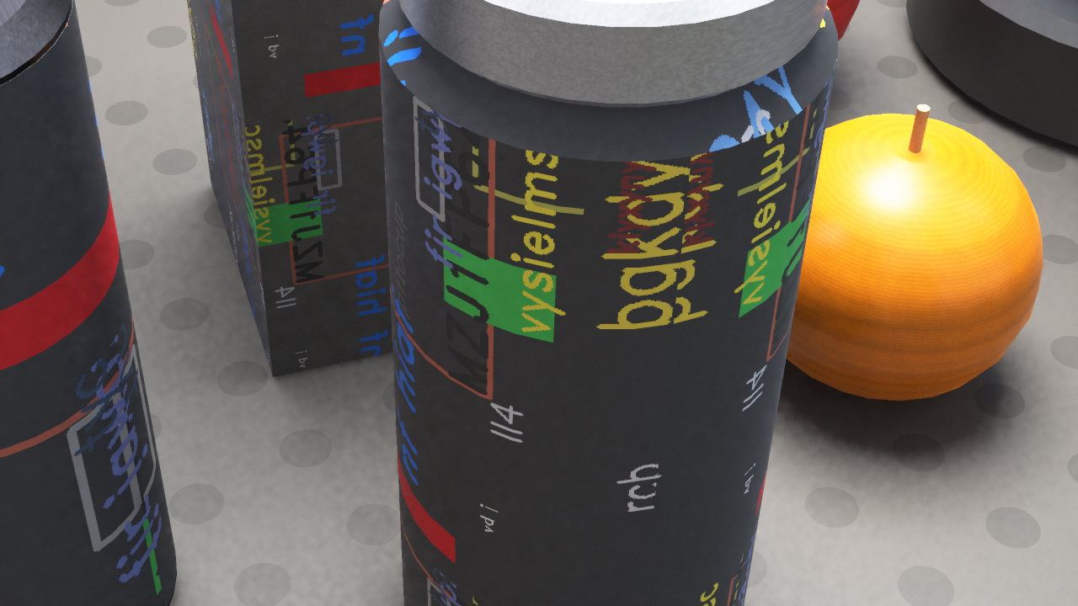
From this vantage point, how far off is pixel column 123, row 467? Measure in centimetres. approx. 28.2 cm
Estimate the real-world distance between pixel column 382, row 278 and pixel column 743, row 98. Measure in centimetres. approx. 15.6 cm
For this image, determine the depth of pixel column 743, row 98. Measure in centimetres. approx. 21.5 cm
How far is pixel column 213, row 92 from me, looking through this camera? Measure in centimetres. approx. 36.5 cm
What distance separates pixel column 382, row 278 from the camera? Measure in centimetres. approx. 35.7 cm
whether pixel column 349, row 367 is farther from the viewer than pixel column 746, row 527
(yes/no) yes
Please compute the straight-line distance between pixel column 746, row 527 and pixel column 213, row 92. Measure in centimetres. approx. 15.8 cm
